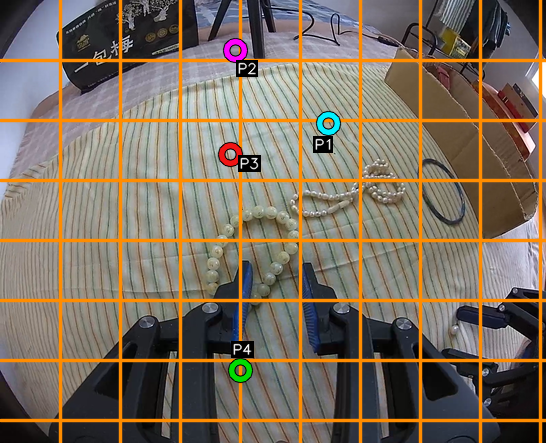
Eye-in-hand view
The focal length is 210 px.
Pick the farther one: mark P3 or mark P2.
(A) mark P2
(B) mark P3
A
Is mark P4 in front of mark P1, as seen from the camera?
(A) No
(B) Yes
B
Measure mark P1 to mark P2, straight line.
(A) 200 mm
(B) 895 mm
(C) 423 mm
A
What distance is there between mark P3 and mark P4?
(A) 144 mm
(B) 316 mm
A
